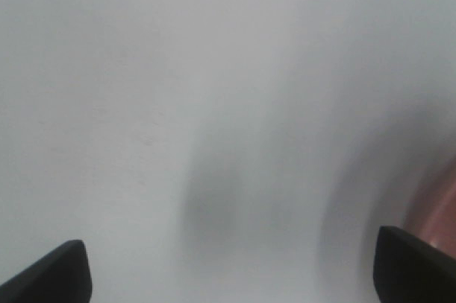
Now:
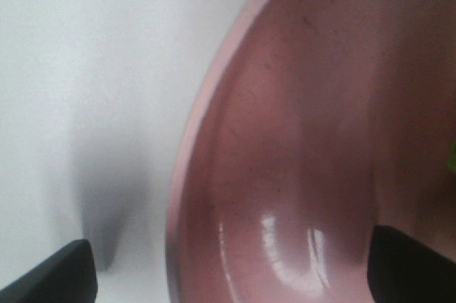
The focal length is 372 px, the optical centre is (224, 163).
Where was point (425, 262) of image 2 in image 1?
on the gripper
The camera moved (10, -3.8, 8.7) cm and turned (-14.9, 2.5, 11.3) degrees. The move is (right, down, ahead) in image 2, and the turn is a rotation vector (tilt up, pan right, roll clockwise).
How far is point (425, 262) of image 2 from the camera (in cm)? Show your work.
Match in image 1: it moves with the camera, so can't triangulate
Depth ≈ 9.4 cm
